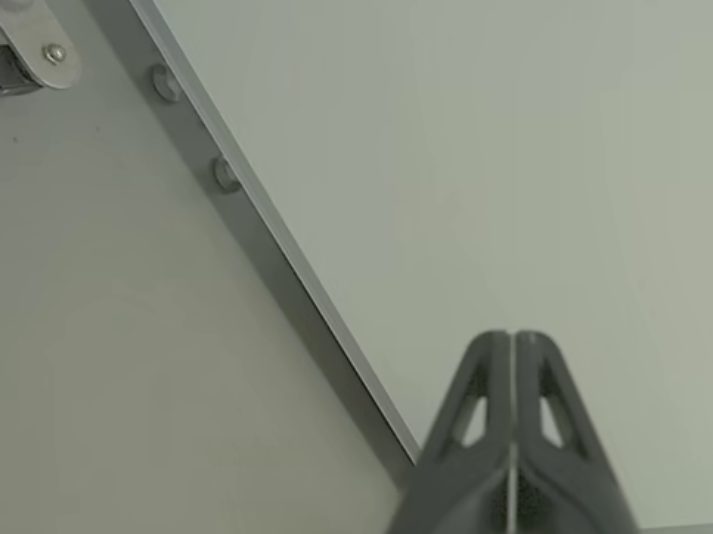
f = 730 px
Need to know if the point at (262, 204) is further from the camera than the point at (431, 95).
Answer:
Yep.
checking depth order, the point at (46, 267) or the point at (148, 149) nearer the camera?
Answer:
The point at (46, 267).
Which is at a greater distance from the camera, the point at (143, 407) or the point at (219, 314)?
Answer:
The point at (219, 314).
